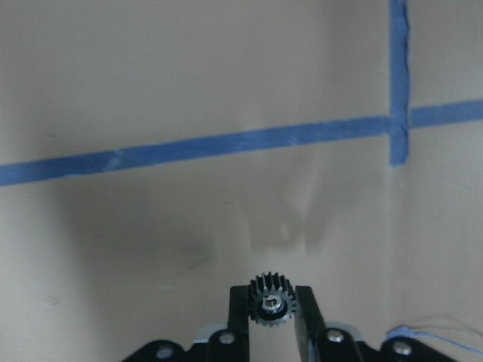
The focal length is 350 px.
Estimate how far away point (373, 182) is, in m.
0.180
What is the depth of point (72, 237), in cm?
17.9
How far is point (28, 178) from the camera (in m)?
0.168
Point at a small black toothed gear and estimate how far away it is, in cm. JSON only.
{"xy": [272, 297], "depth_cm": 15.5}
